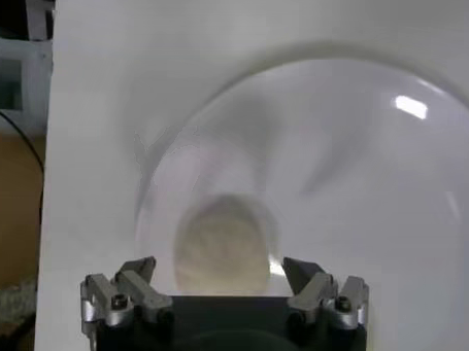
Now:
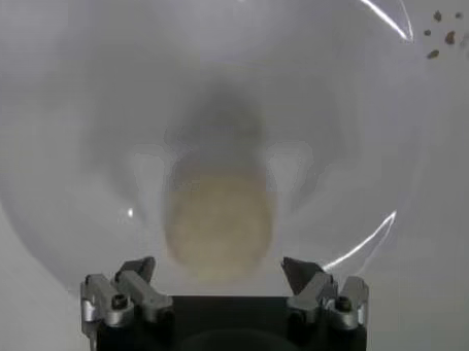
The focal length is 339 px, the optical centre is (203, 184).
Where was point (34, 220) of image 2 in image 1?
hidden
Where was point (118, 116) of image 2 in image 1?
[241, 242]
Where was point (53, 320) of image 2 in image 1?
out of view
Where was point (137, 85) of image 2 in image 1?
[261, 218]
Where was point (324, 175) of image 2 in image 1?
[423, 310]
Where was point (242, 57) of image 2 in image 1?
[355, 200]
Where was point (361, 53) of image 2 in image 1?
[468, 205]
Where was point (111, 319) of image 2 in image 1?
on the gripper
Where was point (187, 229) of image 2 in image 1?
hidden
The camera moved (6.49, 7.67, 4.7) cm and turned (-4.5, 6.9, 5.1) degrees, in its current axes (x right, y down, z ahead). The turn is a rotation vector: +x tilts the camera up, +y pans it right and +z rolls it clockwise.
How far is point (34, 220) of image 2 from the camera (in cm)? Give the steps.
Match in image 1: hidden, so can't triangulate
Estimated depth ≈ 25.6 cm
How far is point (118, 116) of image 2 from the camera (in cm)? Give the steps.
Match in image 1: (241, 242)
Lens distortion: small
With the camera's turn undone = (241, 242) rotated by (4.5, -6.9, -5.1) degrees = (204, 213)
Shift in y = 213 - 116 = 97 px
Pixels from centre = 213 - 184 = 29 px
Depth = (focal length * move down - pixels from centre * move ahead) / shift = (339 * 7.67 - 29 * 4.7) / 97 = (2600.13 - 136.3) / 97 = 2463.83 / 97 = 25.4 cm
